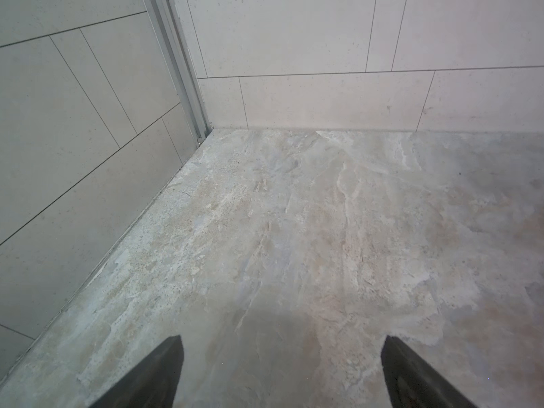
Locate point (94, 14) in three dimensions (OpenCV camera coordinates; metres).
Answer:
(-0.200, -0.201, 0.279)

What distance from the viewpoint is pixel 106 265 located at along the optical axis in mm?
249

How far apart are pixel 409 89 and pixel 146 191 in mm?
436

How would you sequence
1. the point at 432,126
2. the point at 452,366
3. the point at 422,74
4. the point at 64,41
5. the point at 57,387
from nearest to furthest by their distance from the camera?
the point at 452,366, the point at 57,387, the point at 64,41, the point at 422,74, the point at 432,126

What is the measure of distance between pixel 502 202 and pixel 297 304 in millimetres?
249

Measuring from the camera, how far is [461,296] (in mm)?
173

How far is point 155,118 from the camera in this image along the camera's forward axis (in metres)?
0.36

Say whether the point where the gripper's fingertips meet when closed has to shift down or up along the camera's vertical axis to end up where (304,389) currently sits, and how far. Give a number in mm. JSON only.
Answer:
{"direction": "down", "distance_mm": 61}

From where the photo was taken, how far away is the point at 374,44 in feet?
1.12

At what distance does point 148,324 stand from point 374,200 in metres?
0.26

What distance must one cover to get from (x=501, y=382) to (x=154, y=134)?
44.6cm

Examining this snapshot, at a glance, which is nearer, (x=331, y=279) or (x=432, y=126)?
(x=331, y=279)

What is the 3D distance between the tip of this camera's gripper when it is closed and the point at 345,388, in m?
0.09

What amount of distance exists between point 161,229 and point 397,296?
0.26 metres

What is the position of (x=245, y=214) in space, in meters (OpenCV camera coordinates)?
(-0.031, 0.013, 0.273)

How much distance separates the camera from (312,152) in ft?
1.16

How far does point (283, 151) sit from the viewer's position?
367 mm

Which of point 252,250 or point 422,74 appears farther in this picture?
point 422,74

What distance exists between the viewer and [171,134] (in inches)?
15.35

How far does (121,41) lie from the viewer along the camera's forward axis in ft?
1.02

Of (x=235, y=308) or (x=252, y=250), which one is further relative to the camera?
(x=252, y=250)

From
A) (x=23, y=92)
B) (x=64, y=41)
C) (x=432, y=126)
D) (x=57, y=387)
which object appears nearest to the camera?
(x=57, y=387)

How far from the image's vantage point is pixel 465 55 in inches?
12.70

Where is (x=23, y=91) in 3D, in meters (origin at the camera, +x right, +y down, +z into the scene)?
(-0.226, -0.096, 0.224)

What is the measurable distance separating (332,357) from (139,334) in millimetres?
156

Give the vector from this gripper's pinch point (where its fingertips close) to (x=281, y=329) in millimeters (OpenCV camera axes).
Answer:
(4, 37, 83)

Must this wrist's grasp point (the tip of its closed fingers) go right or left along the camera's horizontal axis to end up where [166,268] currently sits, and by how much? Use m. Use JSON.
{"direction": "left", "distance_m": 0.109}
